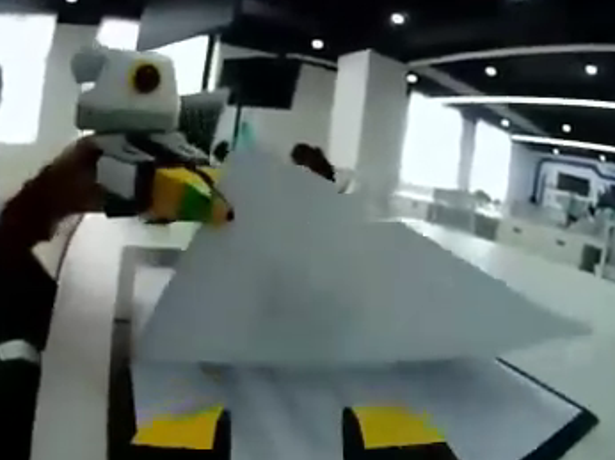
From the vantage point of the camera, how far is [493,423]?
20.9cm

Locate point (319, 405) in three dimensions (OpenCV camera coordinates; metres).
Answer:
(0.008, 0.110, 0.218)

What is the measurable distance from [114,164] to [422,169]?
5.80m

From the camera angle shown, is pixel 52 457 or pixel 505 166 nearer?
pixel 52 457

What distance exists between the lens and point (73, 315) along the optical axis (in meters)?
0.27

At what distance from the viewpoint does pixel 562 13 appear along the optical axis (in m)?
2.57

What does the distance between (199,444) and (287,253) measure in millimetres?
146

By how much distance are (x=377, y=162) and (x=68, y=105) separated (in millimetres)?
4085

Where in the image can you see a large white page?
[335, 285]

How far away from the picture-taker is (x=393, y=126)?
495.1 centimetres

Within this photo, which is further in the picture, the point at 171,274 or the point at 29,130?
the point at 29,130

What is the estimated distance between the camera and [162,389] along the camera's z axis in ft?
0.67

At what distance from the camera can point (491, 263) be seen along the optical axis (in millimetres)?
782

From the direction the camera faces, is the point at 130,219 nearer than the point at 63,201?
No

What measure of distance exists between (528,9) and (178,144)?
4.01 m

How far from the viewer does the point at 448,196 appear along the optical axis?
3217 millimetres

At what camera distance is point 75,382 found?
7.42 inches

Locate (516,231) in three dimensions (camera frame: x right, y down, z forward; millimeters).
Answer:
(1698, 10, 2732)
